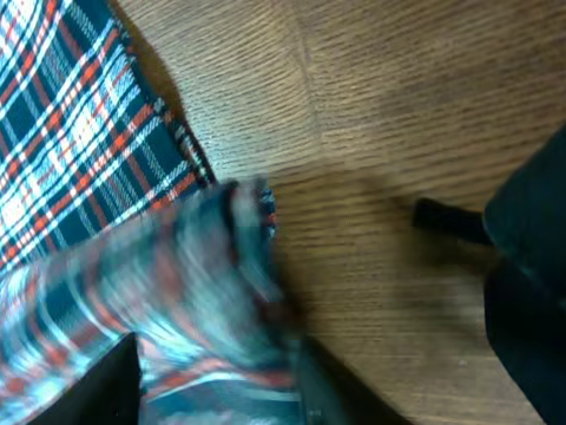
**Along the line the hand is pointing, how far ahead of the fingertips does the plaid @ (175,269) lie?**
0.041 metres

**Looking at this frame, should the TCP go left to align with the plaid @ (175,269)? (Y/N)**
Y

